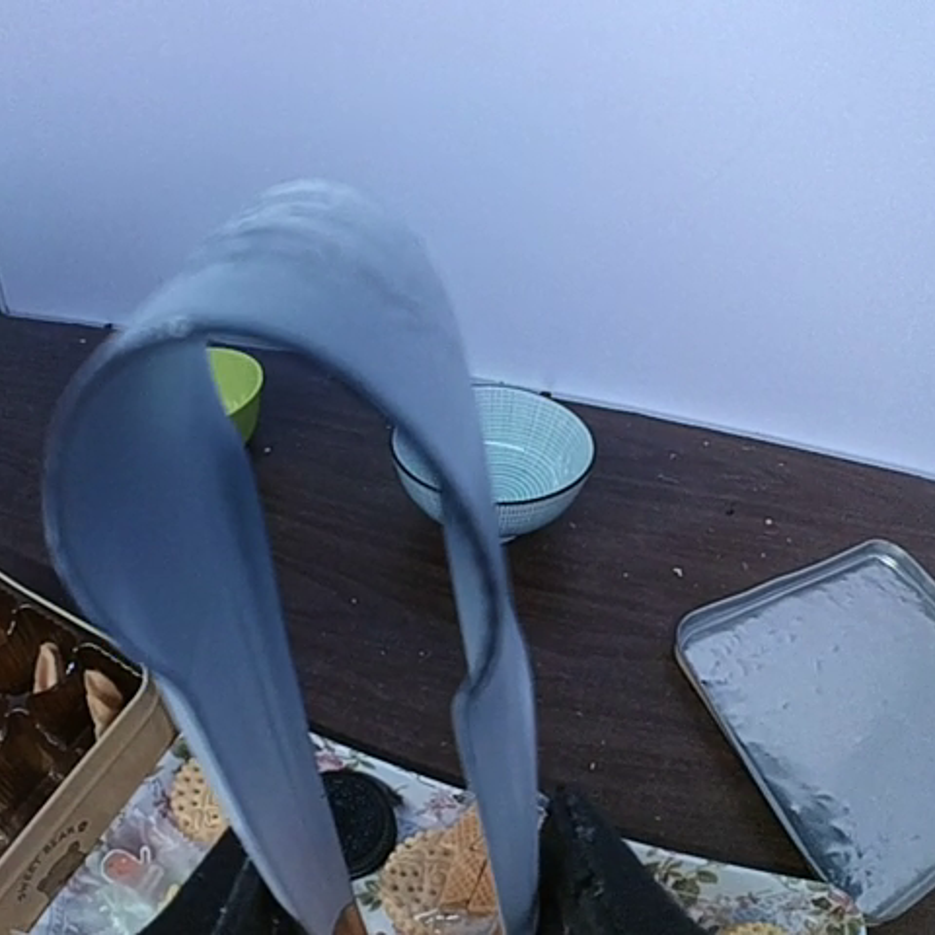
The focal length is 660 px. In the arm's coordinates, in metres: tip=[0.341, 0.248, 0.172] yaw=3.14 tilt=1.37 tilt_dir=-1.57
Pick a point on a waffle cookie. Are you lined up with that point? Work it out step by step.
Waffle cookie: pixel (447, 867)
Where the gripper would land if it went straight down: below the image
Offset right in the image ≈ 0.005 m
Offset up in the image ≈ 0.044 m
Image right, in the arm's axes = (cos(yaw), sin(yaw)) = (cos(3.14), sin(3.14)) = (-1.000, 0.002)
Image up, in the arm's axes = (-sin(yaw), cos(yaw)) = (-0.002, -1.000)
Move = offset right × image right + offset up × image up = 0.005 × (-1.000, 0.002) + 0.044 × (-0.002, -1.000) = (-0.005, -0.044) m
New position = tip + move = (0.341, 0.248) + (-0.005, -0.044) = (0.336, 0.204) m
Length of the move = √((-0.005)² + (-0.044)²) = 0.044 m
Lined up (within 0.02 m)? 0.044 ≥ 0.02, so no
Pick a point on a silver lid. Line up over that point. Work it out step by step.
Silver lid: pixel (856, 711)
Where the gripper would land if it went straight down: below the image
Offset right in the image ≈ 0.214 m
Offset up in the image ≈ 0.097 m
Image right, in the arm's axes = (cos(yaw), sin(yaw)) = (cos(3.14), sin(3.14)) = (-1.000, 0.002)
Image up, in the arm's axes = (-sin(yaw), cos(yaw)) = (-0.002, -1.000)
Move = offset right × image right + offset up × image up = 0.214 × (-1.000, 0.002) + 0.097 × (-0.002, -1.000) = (-0.214, -0.097) m
New position = tip + move = (0.341, 0.248) + (-0.214, -0.097) = (0.127, 0.151) m
Length of the move = √((-0.214)² + (-0.097)²) = 0.235 m
Lined up to begin with (within 0.02 m)? 0.235 ≥ 0.02, so no
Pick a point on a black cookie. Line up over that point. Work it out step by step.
Black cookie: pixel (359, 819)
Where the gripper would land if it went straight down: below the image
Offset right in the image ≈ -0.028 m
Offset up in the image ≈ 0.065 m
Image right, in the arm's axes = (cos(yaw), sin(yaw)) = (cos(3.14), sin(3.14)) = (-1.000, 0.002)
Image up, in the arm's axes = (-sin(yaw), cos(yaw)) = (-0.002, -1.000)
Move = offset right × image right + offset up × image up = -0.028 × (-1.000, 0.002) + 0.065 × (-0.002, -1.000) = (0.028, -0.065) m
New position = tip + move = (0.341, 0.248) + (0.028, -0.065) = (0.369, 0.183) m
Length of the move = √(0.028² + (-0.065)²) = 0.071 m
Lined up to begin with (within 0.02 m)? 0.071 ≥ 0.02, so no
